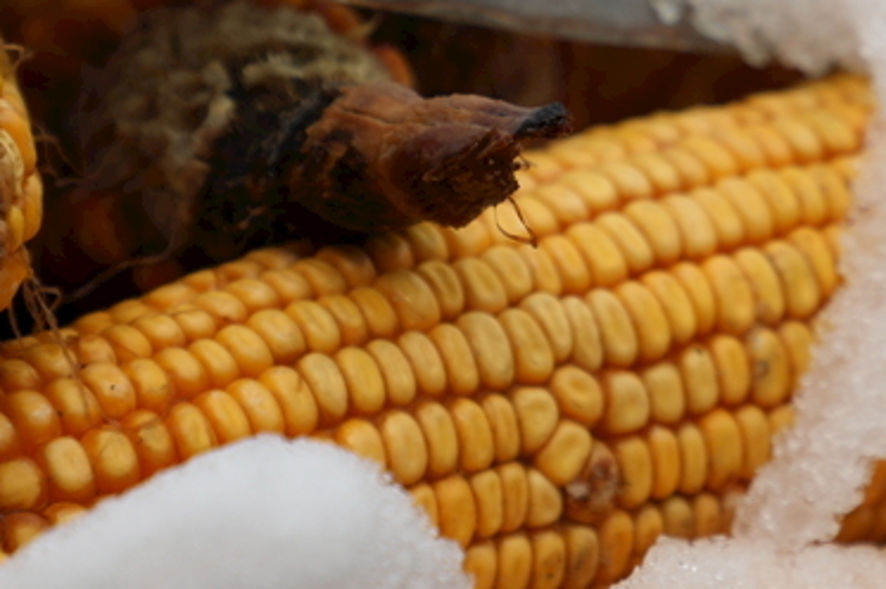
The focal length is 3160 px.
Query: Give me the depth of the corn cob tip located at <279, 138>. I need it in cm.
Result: Approximately 34.8 cm.
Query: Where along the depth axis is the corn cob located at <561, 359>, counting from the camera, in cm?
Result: Approximately 35.5 cm.
